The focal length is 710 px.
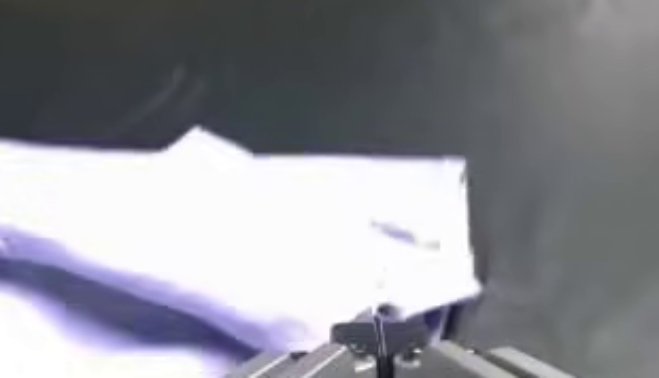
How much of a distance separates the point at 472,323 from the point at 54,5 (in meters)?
0.31

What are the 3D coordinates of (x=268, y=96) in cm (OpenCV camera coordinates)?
(-2.9, -4.5, 34.2)

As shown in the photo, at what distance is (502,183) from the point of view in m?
0.29

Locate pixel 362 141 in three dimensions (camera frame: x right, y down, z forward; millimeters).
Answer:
(15, -22, 317)

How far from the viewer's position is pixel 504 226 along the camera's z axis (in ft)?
0.92

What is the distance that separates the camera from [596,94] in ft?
1.08

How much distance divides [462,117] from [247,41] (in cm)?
12.5

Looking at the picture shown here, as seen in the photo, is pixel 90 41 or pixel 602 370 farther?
pixel 90 41

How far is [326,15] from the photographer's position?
383 mm

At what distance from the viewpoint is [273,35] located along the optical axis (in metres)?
0.38

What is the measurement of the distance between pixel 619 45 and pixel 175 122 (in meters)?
0.22

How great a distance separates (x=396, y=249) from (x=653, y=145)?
0.417ft

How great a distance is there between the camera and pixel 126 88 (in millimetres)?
354

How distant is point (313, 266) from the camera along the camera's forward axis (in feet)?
0.88

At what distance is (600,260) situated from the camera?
10.45 inches

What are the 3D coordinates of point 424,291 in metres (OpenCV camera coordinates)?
(0.035, 0.037, 0.259)

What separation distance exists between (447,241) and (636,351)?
0.08 m

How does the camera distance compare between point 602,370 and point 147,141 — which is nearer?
point 602,370

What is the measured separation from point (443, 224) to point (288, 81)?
11.6cm

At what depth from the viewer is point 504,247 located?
27.2 centimetres
